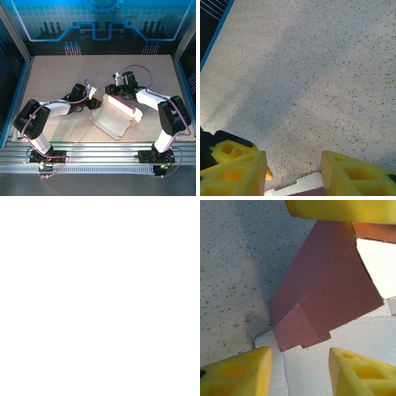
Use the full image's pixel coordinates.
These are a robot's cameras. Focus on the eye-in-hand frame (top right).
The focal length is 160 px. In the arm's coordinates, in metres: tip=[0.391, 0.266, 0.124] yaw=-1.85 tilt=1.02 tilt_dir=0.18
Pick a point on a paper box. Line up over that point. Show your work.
Paper box: pixel (299, 189)
Spot straight below the gripper: (353, 162)
Offset right in the picture ≈ -0.073 m
Offset up in the picture ≈ -0.030 m
Picture right, in the arm's axes = (cos(yaw), sin(yaw)) = (cos(-1.85), sin(-1.85)) = (-0.276, -0.961)
Picture up, in the arm's axes = (-sin(yaw), cos(yaw)) = (0.961, -0.276)
Move = offset right · picture right + offset up · picture up = -0.073 · (-0.276, -0.961) + (-0.030) · (0.961, -0.276) = (-0.009, 0.078) m
New position = tip + move = (0.391, 0.266) + (-0.009, 0.078) = (0.382, 0.344) m
Length of the move = √((-0.009)² + 0.078²) = 0.079 m
Lined up before moving (within 0.02 m)? 0.079 ≥ 0.02, so no
